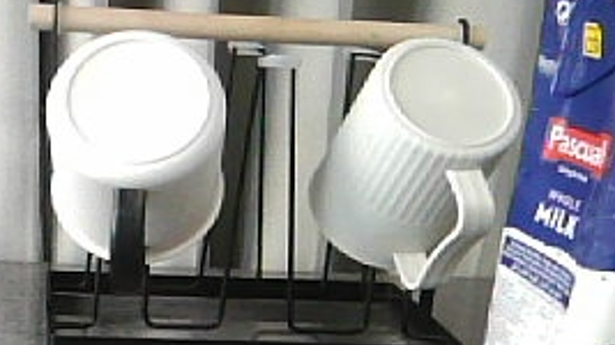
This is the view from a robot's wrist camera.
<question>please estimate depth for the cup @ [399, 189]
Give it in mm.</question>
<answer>Maybe 557 mm.</answer>
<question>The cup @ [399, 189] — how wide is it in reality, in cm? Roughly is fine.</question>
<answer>I'd estimate 9 cm.</answer>
